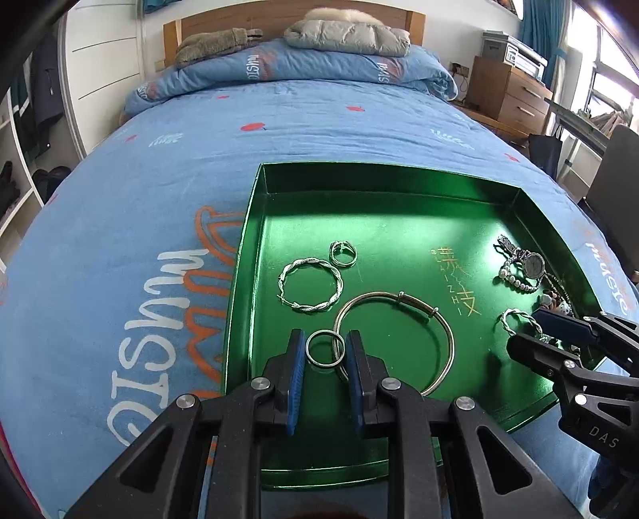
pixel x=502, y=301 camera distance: 15.3 cm
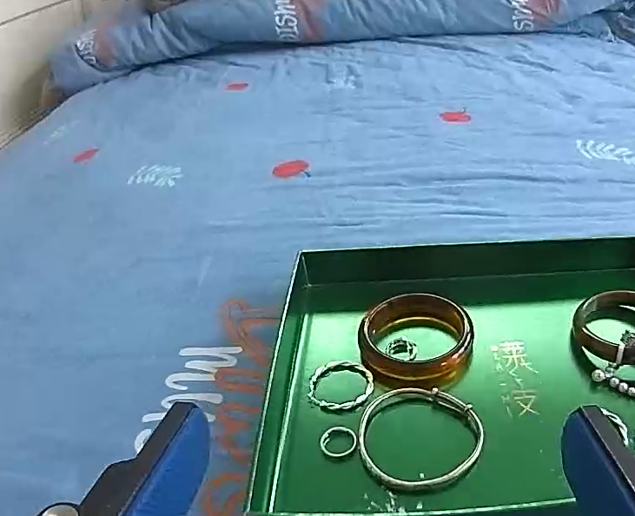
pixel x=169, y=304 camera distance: 42.8 cm
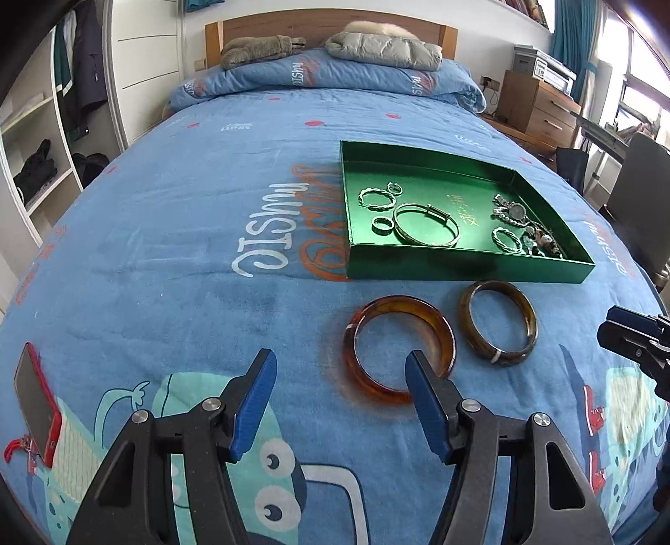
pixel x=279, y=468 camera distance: 11.3 cm
